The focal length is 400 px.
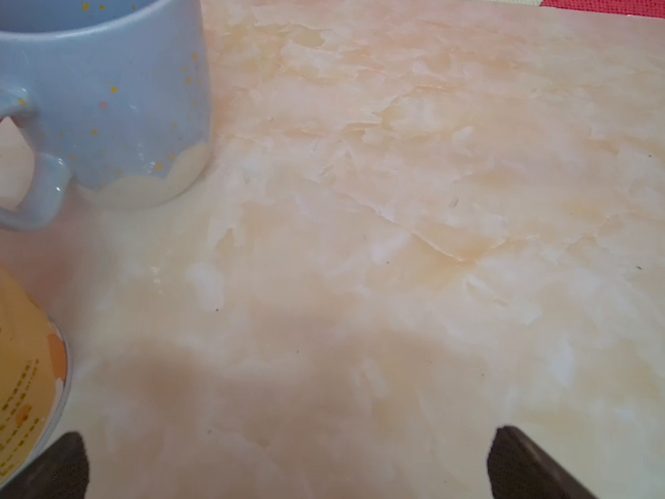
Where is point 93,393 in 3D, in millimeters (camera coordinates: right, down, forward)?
(-92, 52, 146)

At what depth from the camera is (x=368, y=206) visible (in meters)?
0.21

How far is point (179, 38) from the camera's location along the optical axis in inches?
5.55

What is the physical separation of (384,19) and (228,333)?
271 millimetres

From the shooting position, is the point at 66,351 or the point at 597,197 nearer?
the point at 66,351

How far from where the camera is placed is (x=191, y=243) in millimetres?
186

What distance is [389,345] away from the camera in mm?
172

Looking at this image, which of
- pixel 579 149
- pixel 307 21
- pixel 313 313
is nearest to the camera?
pixel 313 313

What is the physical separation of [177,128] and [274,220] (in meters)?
0.06

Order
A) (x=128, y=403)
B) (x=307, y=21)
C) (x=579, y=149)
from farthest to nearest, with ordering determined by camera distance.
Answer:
(x=307, y=21)
(x=579, y=149)
(x=128, y=403)

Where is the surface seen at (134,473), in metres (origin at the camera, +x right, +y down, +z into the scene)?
(-0.069, 0.073, 0.135)

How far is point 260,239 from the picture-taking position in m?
0.19

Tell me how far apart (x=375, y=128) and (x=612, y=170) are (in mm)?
134

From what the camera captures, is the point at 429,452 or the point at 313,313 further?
the point at 313,313

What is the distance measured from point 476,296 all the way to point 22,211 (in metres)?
0.19

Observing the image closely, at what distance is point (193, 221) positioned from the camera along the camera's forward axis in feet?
0.63

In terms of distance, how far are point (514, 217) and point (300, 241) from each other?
112 mm

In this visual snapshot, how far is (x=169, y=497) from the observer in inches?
5.24

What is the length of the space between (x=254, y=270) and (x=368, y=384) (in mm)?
67

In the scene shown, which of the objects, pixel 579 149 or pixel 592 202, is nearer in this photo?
pixel 592 202

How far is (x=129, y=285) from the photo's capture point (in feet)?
0.56

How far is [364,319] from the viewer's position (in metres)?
0.18

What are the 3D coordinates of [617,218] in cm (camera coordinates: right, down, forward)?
(14.4, -1.6, 22.5)
